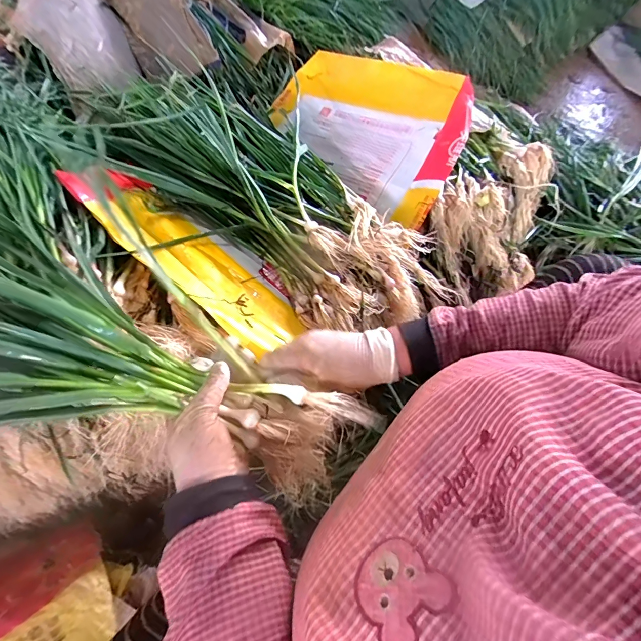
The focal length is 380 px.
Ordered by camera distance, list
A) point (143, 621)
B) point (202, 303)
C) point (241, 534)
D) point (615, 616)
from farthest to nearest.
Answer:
point (202, 303), point (143, 621), point (241, 534), point (615, 616)

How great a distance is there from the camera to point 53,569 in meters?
0.613

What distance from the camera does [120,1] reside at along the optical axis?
3.321ft

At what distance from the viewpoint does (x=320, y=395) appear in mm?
355

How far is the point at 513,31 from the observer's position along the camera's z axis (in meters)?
1.377

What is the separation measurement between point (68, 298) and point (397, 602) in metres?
0.381

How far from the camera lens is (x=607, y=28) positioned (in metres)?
1.532

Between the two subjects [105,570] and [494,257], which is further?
[494,257]

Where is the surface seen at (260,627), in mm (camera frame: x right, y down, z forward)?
(-43, 219, 270)

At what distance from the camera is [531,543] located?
0.182 m

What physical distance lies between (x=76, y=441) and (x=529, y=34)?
1872mm

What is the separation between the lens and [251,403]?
37.2cm

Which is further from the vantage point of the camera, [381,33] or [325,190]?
[381,33]

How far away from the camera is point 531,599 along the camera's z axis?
0.171 m

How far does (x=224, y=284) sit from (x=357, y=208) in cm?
25.6

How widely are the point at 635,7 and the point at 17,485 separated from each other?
2367mm

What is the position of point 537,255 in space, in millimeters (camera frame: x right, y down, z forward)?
(577, -171, 1007)

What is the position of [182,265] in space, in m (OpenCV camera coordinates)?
(-0.198, -0.079, 0.544)

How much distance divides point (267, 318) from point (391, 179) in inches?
15.00

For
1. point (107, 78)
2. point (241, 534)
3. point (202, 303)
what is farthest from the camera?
point (107, 78)

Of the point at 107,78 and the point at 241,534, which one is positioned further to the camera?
the point at 107,78

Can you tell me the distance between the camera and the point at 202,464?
320mm

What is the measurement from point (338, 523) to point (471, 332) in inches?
8.52
